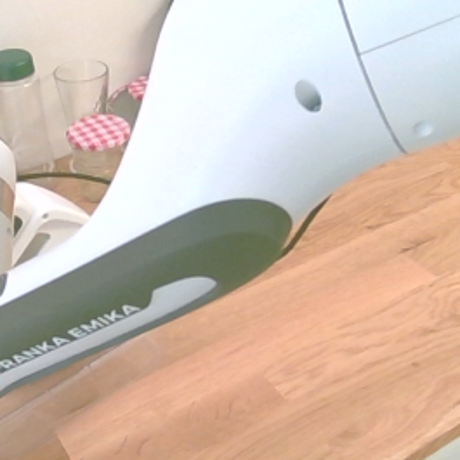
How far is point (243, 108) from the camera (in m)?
0.246
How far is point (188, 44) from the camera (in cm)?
25.9
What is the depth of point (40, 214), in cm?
51.7
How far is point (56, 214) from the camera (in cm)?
53.0
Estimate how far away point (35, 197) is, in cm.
52.3
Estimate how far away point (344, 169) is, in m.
0.263
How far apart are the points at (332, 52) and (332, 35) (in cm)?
0.6
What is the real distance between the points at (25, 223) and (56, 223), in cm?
3.6
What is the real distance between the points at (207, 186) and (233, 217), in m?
0.015
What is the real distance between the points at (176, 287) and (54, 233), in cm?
28.4
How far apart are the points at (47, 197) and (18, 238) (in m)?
0.043
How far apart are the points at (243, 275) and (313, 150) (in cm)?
5.7
